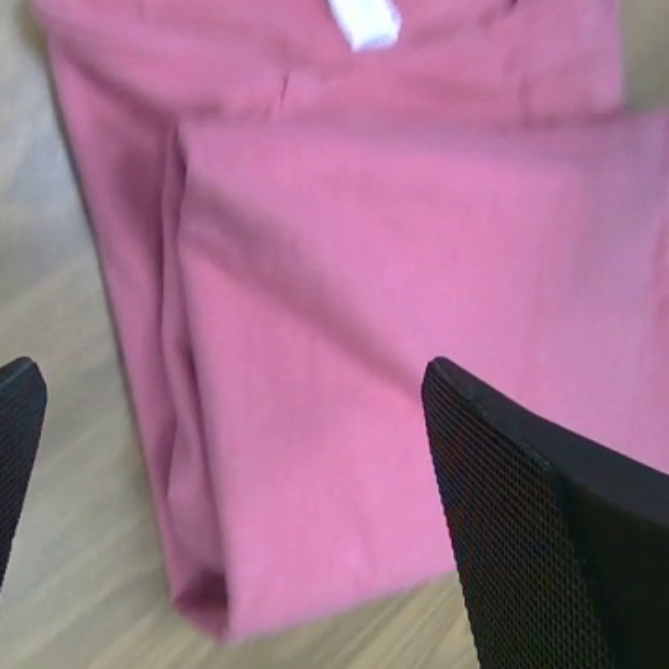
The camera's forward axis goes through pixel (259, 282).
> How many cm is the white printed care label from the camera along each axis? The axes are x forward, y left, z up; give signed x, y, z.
[29.6, -4.1, 11.4]
